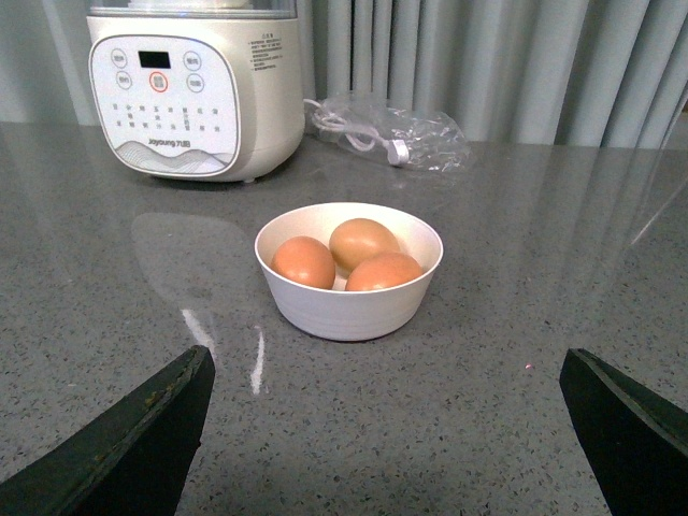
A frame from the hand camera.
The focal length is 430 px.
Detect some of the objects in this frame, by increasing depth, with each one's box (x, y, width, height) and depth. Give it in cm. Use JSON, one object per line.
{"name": "white bowl", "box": [255, 202, 188, 139], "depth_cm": 23.8}
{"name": "brown egg", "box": [345, 253, 79, 38], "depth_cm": 25.2}
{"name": "brown egg", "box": [271, 236, 64, 53], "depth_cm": 26.7}
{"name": "brown egg", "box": [329, 218, 71, 54], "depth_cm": 29.0}
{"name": "white kitchen appliance", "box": [87, 0, 217, 182], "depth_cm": 39.9}
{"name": "white power cord", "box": [304, 99, 106, 67], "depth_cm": 53.4}
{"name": "clear plastic bag", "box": [305, 91, 166, 81], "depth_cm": 61.2}

